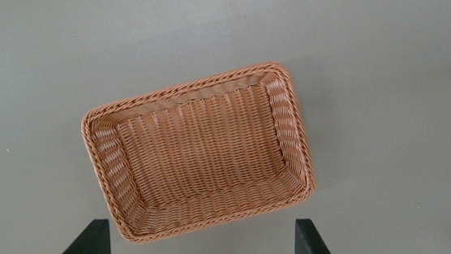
What's the forward offset of the brown basket at (208,152) from the fingertips along the tool axis (inches)? Answer in JSON.
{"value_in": 15.8}
Within 1 in, is the end effector aimed at the brown basket at (208,152)? Answer in JSON.
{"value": false}
